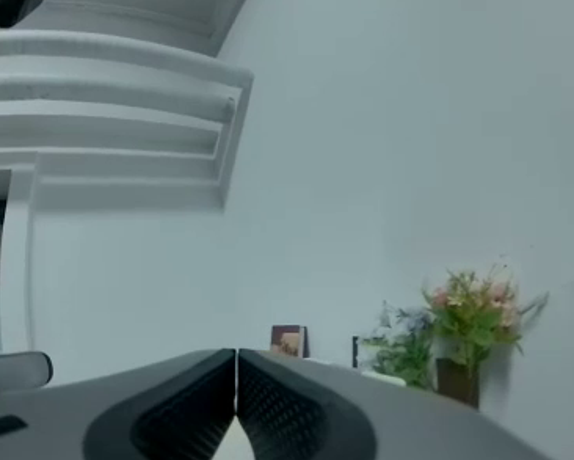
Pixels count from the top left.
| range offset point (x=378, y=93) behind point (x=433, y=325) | 0.147 m |
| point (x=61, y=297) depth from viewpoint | 0.636 m |
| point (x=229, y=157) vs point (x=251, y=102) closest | point (x=251, y=102) |
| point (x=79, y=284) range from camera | 0.698 m |
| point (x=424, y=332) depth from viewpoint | 0.417 m |
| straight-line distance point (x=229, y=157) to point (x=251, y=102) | 0.306 m |
